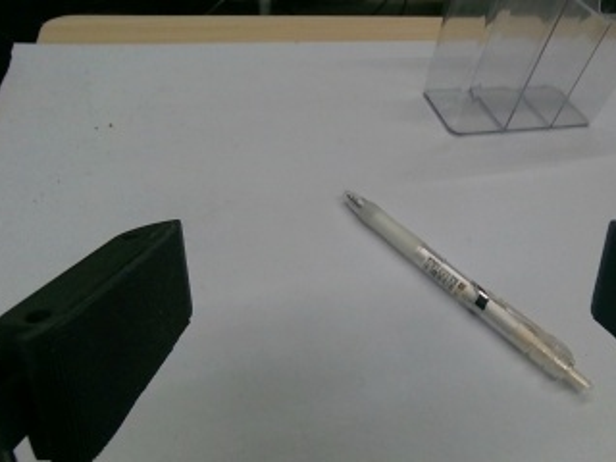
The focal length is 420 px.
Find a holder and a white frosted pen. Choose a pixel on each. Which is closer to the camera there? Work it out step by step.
Holder: pixel (532, 58), depth ≈ 26.4 cm
White frosted pen: pixel (538, 343), depth ≈ 19.3 cm
Comparison: 19.3 < 26.4
Closer to the camera: white frosted pen
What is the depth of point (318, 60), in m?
0.341
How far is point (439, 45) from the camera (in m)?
0.295
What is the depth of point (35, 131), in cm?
24.4
